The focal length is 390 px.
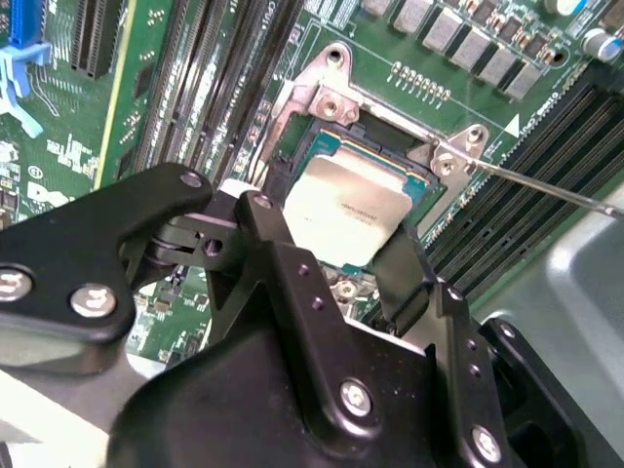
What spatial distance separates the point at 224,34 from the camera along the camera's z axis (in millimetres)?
115

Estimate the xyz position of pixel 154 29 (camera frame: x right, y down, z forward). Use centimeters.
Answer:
(-4.2, -5.3, 10.2)

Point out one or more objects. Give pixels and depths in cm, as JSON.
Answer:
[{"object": "cpu", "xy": [346, 207], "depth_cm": 14.4}, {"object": "lever", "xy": [546, 186], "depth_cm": 13.9}]

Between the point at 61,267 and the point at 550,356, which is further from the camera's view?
the point at 550,356

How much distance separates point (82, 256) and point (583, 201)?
166 mm

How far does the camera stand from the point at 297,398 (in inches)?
2.61

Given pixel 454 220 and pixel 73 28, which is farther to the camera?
pixel 454 220

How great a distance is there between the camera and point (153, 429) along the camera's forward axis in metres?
0.052

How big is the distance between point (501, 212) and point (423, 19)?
0.081 meters

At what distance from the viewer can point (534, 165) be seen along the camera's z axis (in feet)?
0.455

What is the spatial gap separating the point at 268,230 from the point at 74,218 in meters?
0.044

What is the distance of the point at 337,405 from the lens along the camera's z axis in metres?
0.061

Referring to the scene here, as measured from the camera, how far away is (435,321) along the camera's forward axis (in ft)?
0.354

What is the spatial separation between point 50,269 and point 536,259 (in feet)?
0.585

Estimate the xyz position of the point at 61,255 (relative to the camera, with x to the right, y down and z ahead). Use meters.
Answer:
(-0.044, 0.004, 0.067)

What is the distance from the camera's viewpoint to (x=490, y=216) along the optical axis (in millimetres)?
154

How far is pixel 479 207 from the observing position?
0.150m

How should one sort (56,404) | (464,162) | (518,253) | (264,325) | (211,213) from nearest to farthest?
(56,404) → (264,325) → (211,213) → (464,162) → (518,253)
